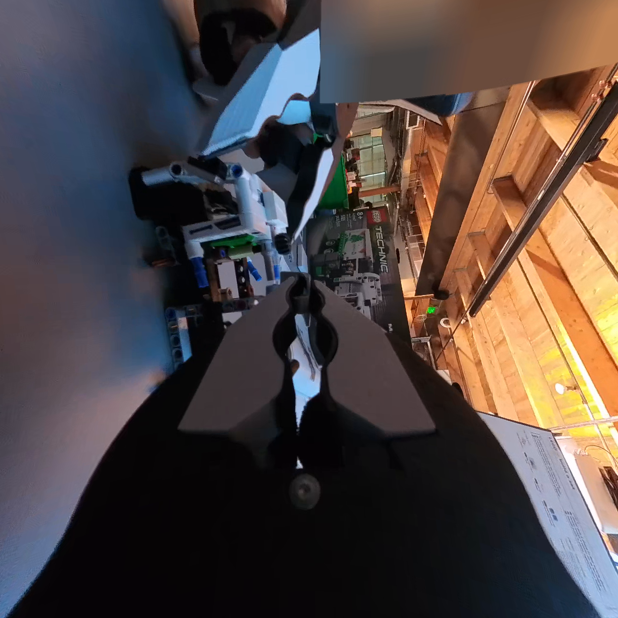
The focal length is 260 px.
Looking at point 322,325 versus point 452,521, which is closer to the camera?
point 452,521

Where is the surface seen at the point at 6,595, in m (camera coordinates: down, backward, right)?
(0.085, -0.078, -0.090)

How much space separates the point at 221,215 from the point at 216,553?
0.161m

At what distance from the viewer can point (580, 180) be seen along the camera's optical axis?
2.983 m

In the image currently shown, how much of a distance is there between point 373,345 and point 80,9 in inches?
7.79

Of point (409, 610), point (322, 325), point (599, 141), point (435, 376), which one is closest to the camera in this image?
point (409, 610)

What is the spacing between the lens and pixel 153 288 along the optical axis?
5.75 inches

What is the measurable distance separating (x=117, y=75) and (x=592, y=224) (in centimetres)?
437.7

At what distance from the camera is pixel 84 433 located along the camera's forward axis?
0.103 meters

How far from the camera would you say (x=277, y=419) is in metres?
0.070

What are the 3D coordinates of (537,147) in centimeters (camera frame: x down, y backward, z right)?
(-226.0, -369.7, 319.7)

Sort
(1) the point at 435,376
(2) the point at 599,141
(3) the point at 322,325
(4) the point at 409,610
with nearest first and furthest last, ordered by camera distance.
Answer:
1. (4) the point at 409,610
2. (1) the point at 435,376
3. (3) the point at 322,325
4. (2) the point at 599,141

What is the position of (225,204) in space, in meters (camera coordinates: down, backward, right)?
(-0.061, -0.154, -0.049)

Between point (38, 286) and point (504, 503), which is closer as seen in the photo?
point (504, 503)

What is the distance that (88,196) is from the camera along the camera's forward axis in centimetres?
11.5

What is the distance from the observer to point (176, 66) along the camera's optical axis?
188 millimetres

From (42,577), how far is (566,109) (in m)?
4.916

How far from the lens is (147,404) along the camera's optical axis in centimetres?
7.0

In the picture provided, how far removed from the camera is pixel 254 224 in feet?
0.429

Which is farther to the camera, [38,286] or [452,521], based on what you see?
[38,286]

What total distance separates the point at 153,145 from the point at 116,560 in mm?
191

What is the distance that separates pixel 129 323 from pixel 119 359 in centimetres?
1.8

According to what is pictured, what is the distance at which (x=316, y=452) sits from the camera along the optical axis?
0.136m
